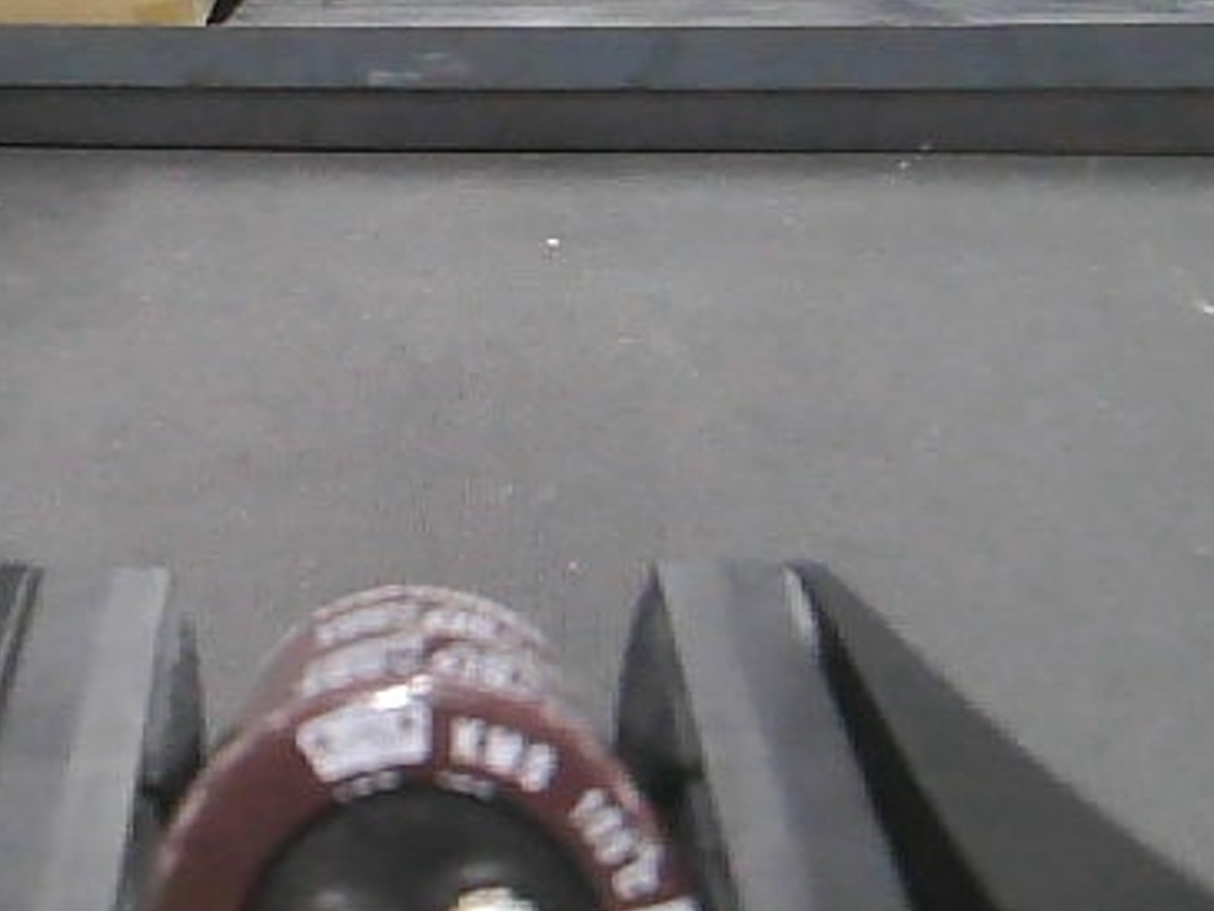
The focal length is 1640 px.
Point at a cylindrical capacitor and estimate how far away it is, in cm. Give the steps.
Position in the image: (417, 889)
Edge pixels: (167, 837), (666, 837)
Size in pixels = 666 - 167 = 499 px
True size ~ 2.7 cm
Depth = focal length * true size / size in pixels = 1640 * 2.7 / 499 = 8.9 cm
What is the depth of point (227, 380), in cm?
70.4
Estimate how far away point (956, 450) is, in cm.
64.0
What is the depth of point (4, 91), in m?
0.911
